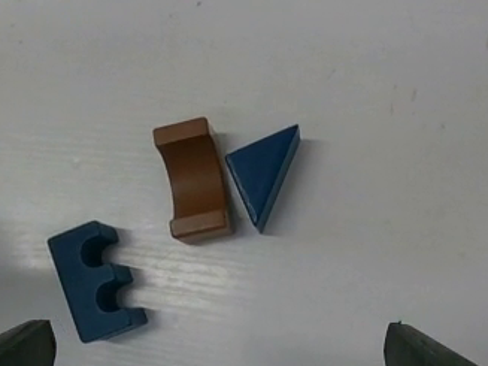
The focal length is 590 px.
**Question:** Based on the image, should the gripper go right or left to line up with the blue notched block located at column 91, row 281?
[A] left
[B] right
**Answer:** [A] left

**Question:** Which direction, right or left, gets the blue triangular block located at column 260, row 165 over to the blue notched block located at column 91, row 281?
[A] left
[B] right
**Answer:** [A] left

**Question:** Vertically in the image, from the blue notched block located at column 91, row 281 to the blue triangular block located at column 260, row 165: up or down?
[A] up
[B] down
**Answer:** [A] up

